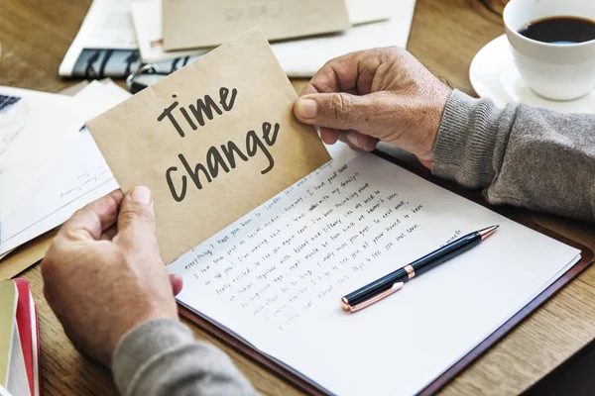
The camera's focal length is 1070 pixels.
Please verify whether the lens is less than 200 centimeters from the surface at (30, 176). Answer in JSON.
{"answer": true}

